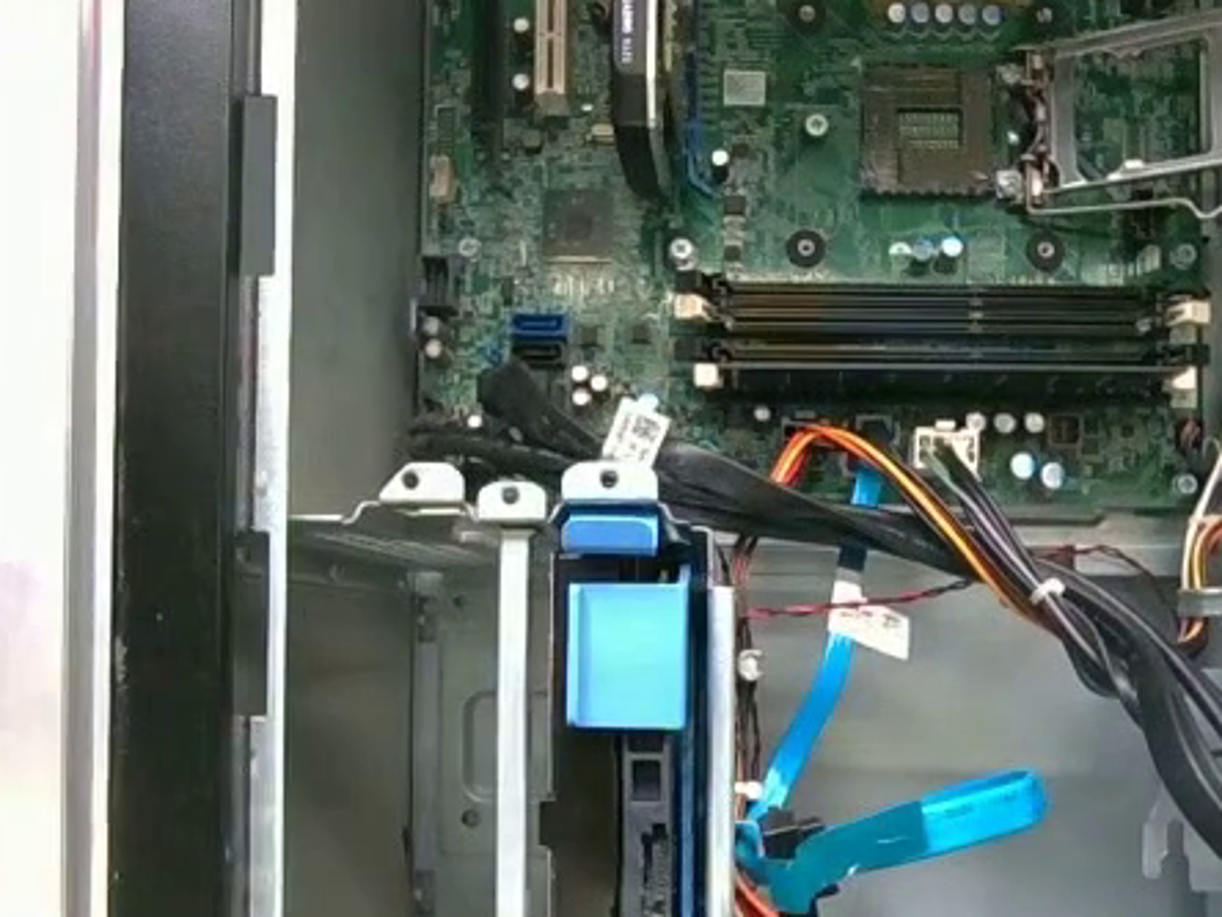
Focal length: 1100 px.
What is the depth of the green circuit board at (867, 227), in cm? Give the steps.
Real span ≈ 24.2 cm
Opposite edges: (424, 222), (1200, 231)
Span in pixels = √((1200 - 424)² + (231 - 222)²) = 776 px
Distance from the camera = focal length × real span / span in pixels = 1100 × 24.2 / 776 = 34.3 cm
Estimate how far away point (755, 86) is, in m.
0.34
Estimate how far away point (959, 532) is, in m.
0.28
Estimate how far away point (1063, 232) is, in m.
0.34
